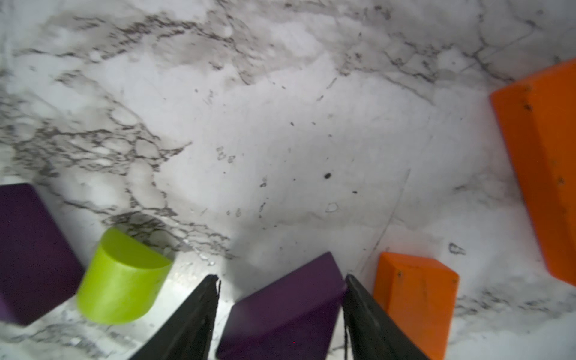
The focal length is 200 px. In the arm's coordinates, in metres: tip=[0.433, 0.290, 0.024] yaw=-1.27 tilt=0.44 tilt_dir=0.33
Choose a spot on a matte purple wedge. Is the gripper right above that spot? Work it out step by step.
Matte purple wedge: pixel (287, 311)
Spot straight below the gripper: (282, 290)
Offset right in the image ≈ 0.003 m
Offset up in the image ≈ -0.002 m
Image right, in the arm's axes = (cos(yaw), sin(yaw)) = (cos(-1.27), sin(-1.27)) = (0.296, -0.955)
Image up, in the arm's axes = (-sin(yaw), cos(yaw)) = (0.955, 0.296)
Move = offset right × image right + offset up × image up = 0.003 × (0.296, -0.955) + (-0.002) × (0.955, 0.296) = (-0.001, -0.003) m
Target = tip + move = (0.433, 0.290) + (-0.001, -0.003) = (0.432, 0.287) m
Length of the move = √((-0.001)² + (-0.003)²) = 0.003 m
Lined up (within 0.02 m)? 0.003 < 0.02, so yes
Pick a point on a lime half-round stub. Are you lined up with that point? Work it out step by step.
Lime half-round stub: pixel (121, 277)
Spot straight below the gripper: (282, 290)
Offset right in the image ≈ -0.071 m
Offset up in the image ≈ 0.008 m
Image right, in the arm's axes = (cos(yaw), sin(yaw)) = (cos(-1.27), sin(-1.27)) = (0.296, -0.955)
Image up, in the arm's axes = (-sin(yaw), cos(yaw)) = (0.955, 0.296)
Move = offset right × image right + offset up × image up = -0.071 × (0.296, -0.955) + 0.008 × (0.955, 0.296) = (-0.013, 0.070) m
Target = tip + move = (0.433, 0.290) + (-0.013, 0.070) = (0.420, 0.360) m
Length of the move = √((-0.013)² + 0.070²) = 0.071 m
Lined up (within 0.02 m)? 0.071 ≥ 0.02, so no
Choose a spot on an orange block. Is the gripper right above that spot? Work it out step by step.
Orange block: pixel (417, 296)
Spot straight below the gripper: (282, 290)
Offset right in the image ≈ 0.059 m
Offset up in the image ≈ 0.002 m
Image right, in the arm's axes = (cos(yaw), sin(yaw)) = (cos(-1.27), sin(-1.27)) = (0.296, -0.955)
Image up, in the arm's axes = (-sin(yaw), cos(yaw)) = (0.955, 0.296)
Move = offset right × image right + offset up × image up = 0.059 × (0.296, -0.955) + 0.002 × (0.955, 0.296) = (0.019, -0.056) m
Target = tip + move = (0.433, 0.290) + (0.019, -0.056) = (0.452, 0.234) m
Length of the move = √(0.019² + (-0.056)²) = 0.059 m
Lined up (within 0.02 m)? 0.059 ≥ 0.02, so no
